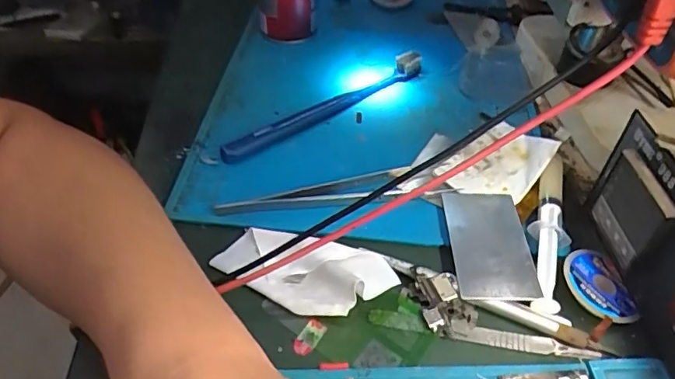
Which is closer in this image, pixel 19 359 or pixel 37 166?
pixel 37 166

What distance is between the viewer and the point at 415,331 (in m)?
0.274

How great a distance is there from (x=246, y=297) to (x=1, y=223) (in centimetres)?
12.5

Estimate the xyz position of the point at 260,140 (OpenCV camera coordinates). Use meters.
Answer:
(-0.052, -0.033, 0.357)

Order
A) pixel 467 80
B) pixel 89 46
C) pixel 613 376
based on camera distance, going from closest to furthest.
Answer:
pixel 613 376 < pixel 467 80 < pixel 89 46

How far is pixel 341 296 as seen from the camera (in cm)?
27.2

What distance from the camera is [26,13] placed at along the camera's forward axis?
0.904 meters

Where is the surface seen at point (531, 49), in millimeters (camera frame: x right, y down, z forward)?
(163, -118, 442)

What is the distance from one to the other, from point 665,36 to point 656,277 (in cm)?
12.9

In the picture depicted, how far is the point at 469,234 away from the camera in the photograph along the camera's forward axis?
1.030 feet

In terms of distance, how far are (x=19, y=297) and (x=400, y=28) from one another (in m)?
0.931

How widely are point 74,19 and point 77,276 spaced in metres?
0.772

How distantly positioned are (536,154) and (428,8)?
0.639 ft

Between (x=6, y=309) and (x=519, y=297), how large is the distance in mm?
1048

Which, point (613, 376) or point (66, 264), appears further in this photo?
point (613, 376)

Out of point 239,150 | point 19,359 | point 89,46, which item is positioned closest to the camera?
point 239,150

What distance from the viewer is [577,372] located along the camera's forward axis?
25.7 cm

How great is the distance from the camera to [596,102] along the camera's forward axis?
0.373m

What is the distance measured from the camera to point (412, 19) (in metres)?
0.468

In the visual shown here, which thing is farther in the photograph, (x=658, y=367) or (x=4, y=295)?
(x=4, y=295)

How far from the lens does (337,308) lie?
27.2 centimetres

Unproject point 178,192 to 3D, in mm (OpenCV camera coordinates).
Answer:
(-102, 2, 336)

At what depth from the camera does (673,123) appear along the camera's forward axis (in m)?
0.260
